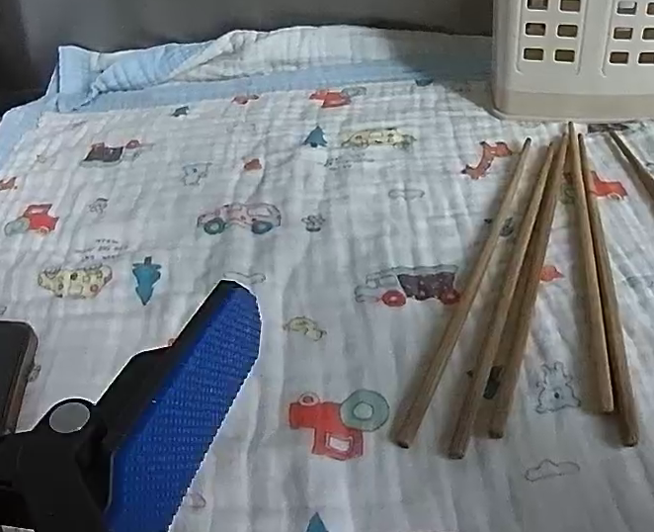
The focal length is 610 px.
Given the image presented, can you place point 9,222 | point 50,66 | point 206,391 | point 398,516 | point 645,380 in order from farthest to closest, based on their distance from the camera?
1. point 50,66
2. point 9,222
3. point 645,380
4. point 398,516
5. point 206,391

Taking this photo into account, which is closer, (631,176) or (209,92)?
(631,176)

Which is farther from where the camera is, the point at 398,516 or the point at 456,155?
the point at 456,155

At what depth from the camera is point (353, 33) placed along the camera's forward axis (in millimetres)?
486

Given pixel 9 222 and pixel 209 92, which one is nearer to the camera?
pixel 9 222

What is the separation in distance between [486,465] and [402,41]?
1.216ft

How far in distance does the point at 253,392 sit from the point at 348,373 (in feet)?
0.148

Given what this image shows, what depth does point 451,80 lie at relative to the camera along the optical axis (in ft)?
1.529

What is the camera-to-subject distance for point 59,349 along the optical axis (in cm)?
30.9

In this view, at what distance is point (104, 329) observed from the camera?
317mm

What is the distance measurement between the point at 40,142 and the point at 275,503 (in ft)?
1.178

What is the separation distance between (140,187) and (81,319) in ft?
0.381

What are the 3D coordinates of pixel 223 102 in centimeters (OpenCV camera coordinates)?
(-8.6, -12.6, 47.6)

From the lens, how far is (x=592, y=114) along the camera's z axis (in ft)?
1.311

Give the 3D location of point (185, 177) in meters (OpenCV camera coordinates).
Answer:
(-0.098, -0.055, 0.408)

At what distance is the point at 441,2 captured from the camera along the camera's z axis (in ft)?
1.587

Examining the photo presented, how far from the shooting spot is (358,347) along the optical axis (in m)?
0.292

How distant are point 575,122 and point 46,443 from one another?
0.414 metres

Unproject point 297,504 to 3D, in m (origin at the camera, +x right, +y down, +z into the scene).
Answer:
(-0.017, 0.097, 0.237)

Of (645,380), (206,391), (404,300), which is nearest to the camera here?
(206,391)

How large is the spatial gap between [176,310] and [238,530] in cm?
12.9

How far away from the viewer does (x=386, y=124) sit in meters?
0.428

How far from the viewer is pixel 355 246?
13.47 inches
